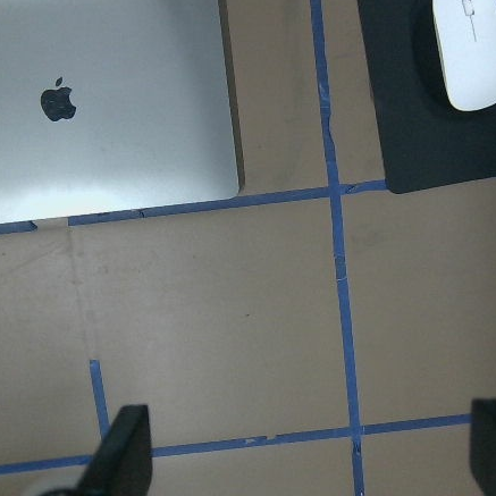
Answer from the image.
Q1. How big is the sideways gap from the hand to the mouse at <473, 48>, and which way? I need it in mm.
A1. right by 164 millimeters

Q2. Operator here: in the gripper camera, should I jog up or down to aim at the mouse at <473, 48>?
A2. up

Q3. Is the mouse at <473, 48> beyond where the jaws end up after a 170 millimeters advance along their pointing direction?
A3. yes

